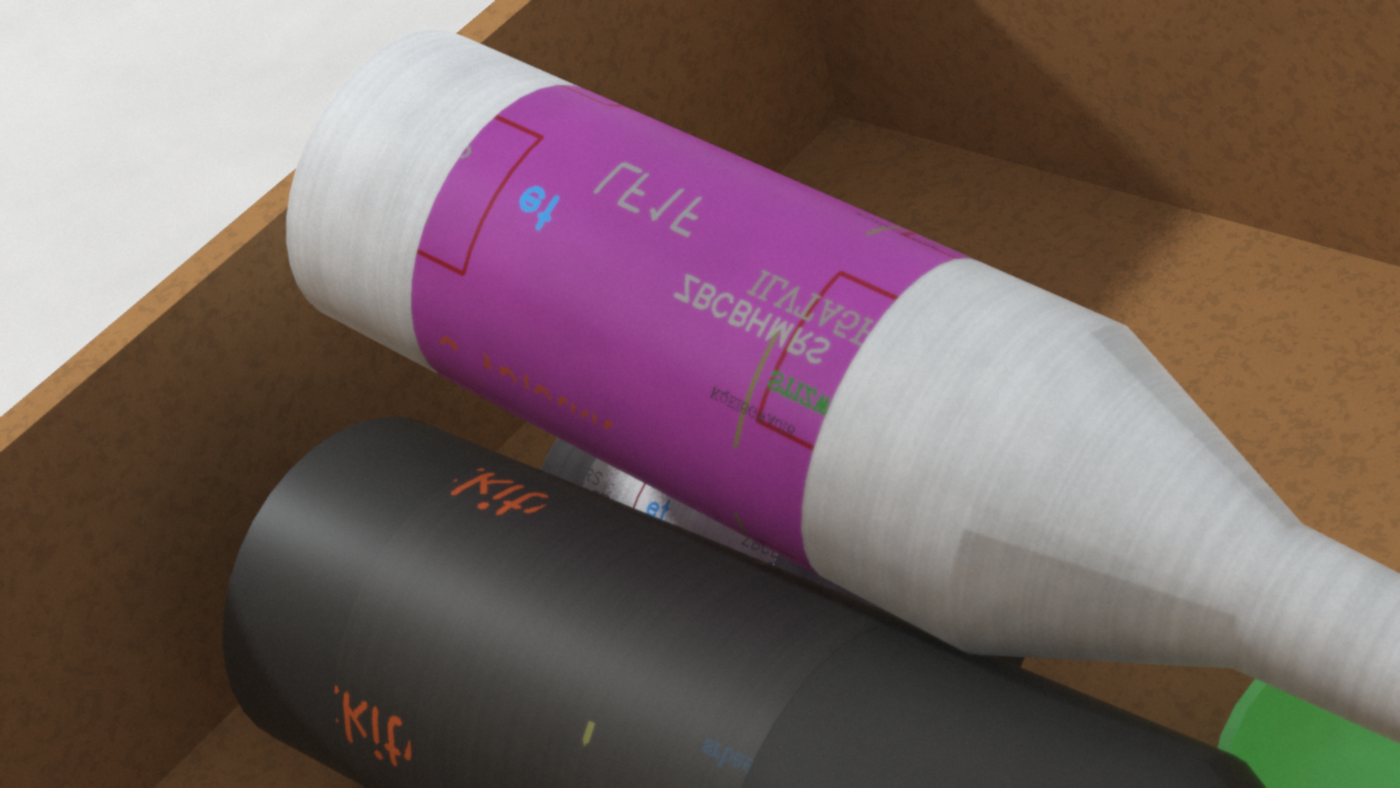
**Question:** i need the depth for the spot at pixel (720, 733)
Round it.
**Answer:** The spot at pixel (720, 733) is at a depth of 51 centimetres.

**Question:** From where this photo was taken, how far away is the spot at pixel (1212, 555)? Round it.
**Answer:** The spot at pixel (1212, 555) is at a depth of 48 centimetres.

**Question:** How far away from the viewer does the spot at pixel (1247, 711) sit? Round it.
**Answer:** In camera coordinates, the spot at pixel (1247, 711) has a depth of 56 centimetres.

**Question:** How much distance separates the camera from the spot at pixel (1029, 159)? Round it.
**Answer:** In camera coordinates, the spot at pixel (1029, 159) has a depth of 77 centimetres.

**Question:** Depth to the spot at pixel (888, 449), please. Round it.
**Answer:** The camera sees the spot at pixel (888, 449) at a depth of 49 centimetres.

